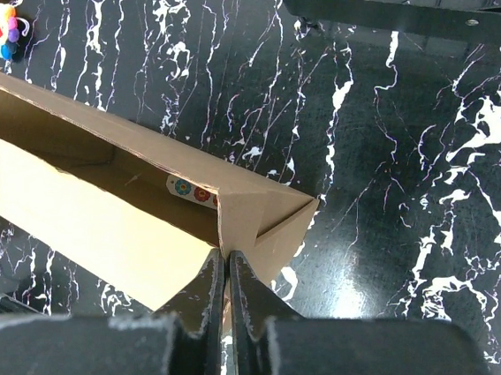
lateral correction for the box at <78, 217>:
left
